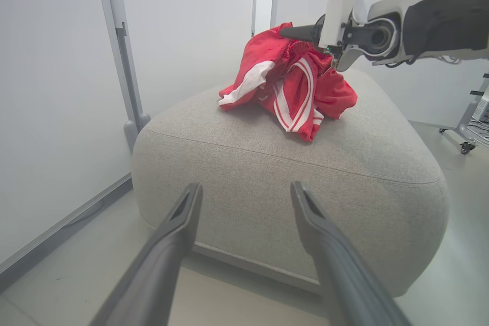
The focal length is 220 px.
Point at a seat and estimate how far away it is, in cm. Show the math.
Position in the image: (250, 149)
Edge pixels: (132, 166), (447, 188)
Apparent size = sqrt((447 - 132)**2 + (188 - 166)**2) = 316 px
Physical size ~ 52.9 cm
Depth = focal length * physical size / apparent size = 220 * 52.9 / 316 = 36.8 cm
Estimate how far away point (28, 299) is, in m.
0.442
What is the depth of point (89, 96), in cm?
54.2
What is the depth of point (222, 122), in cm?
38.9
